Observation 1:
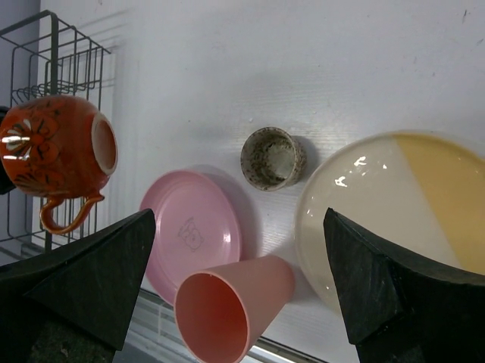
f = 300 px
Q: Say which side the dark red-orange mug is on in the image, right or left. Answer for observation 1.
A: left
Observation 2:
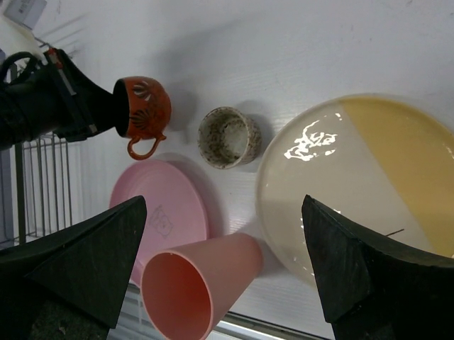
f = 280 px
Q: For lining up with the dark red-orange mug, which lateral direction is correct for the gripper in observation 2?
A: left
